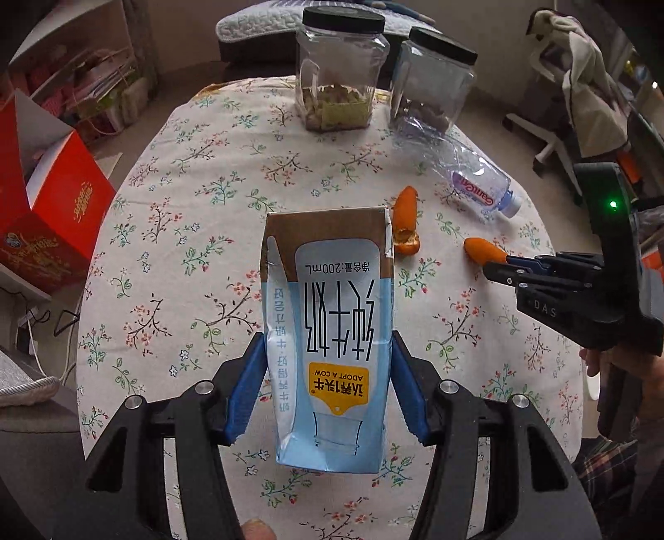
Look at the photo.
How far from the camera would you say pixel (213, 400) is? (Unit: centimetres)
6.9 cm.

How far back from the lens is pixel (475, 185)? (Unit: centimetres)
24.2 cm.

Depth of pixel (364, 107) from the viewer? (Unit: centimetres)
27.5 cm.

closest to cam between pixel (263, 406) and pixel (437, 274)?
Pixel (263, 406).

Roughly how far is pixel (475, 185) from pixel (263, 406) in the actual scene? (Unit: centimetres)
30.3 cm.

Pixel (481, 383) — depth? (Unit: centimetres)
18.9 cm.

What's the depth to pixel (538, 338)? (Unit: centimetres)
21.0 cm.

